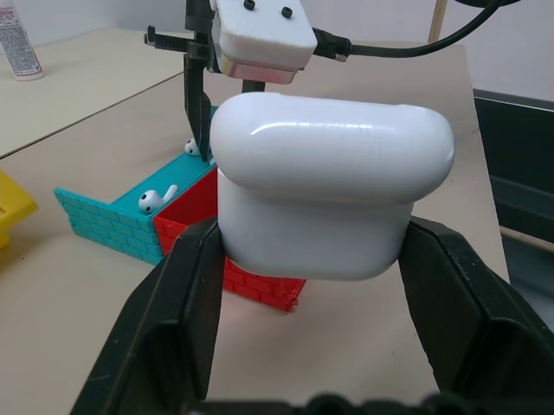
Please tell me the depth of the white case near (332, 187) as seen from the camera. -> 6.9 centimetres
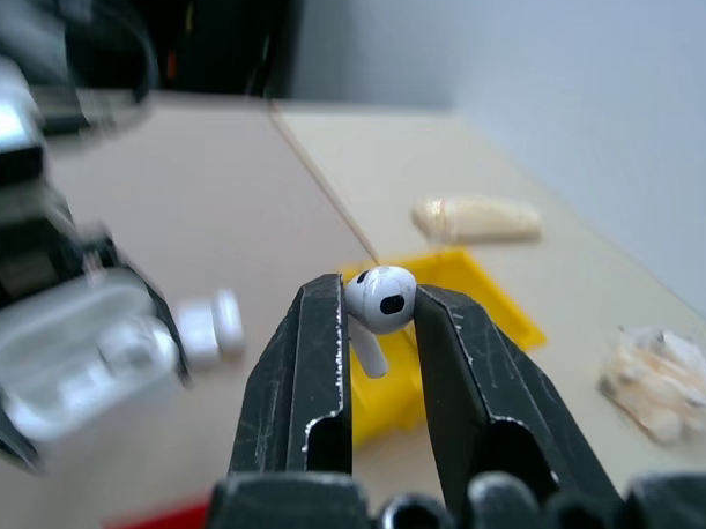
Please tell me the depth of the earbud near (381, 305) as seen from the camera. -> 9.6 centimetres
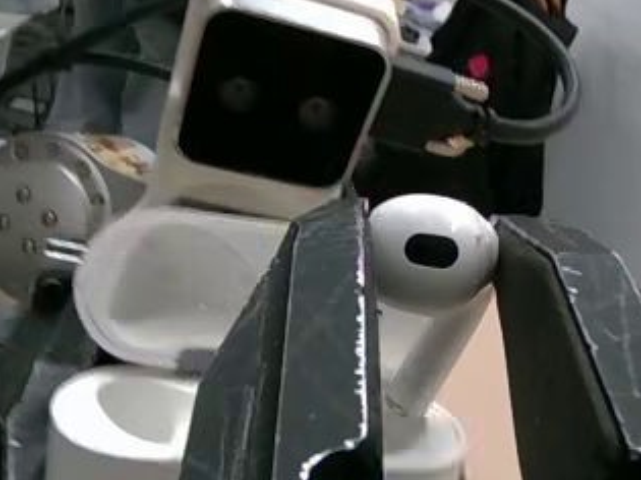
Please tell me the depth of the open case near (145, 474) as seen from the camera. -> 11.3 centimetres
